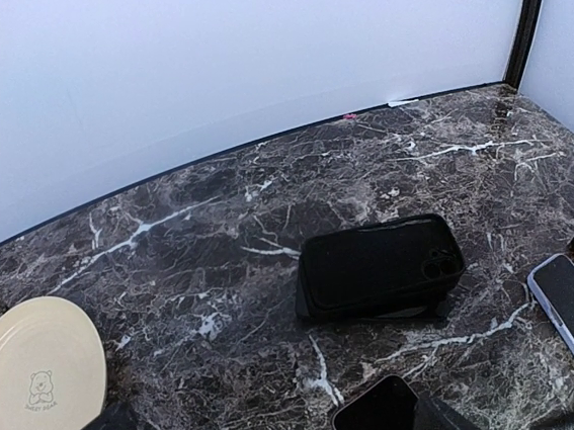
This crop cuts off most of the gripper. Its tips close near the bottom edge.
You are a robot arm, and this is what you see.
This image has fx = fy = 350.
measured fingertip distance to the cream plate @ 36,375: 32.9 cm
the white-edged phone @ 567,298 forward distance from tips along the gripper's pointing direction: 16.0 cm
sideways alignment to the white-edged phone @ 567,298: right 31.3 cm
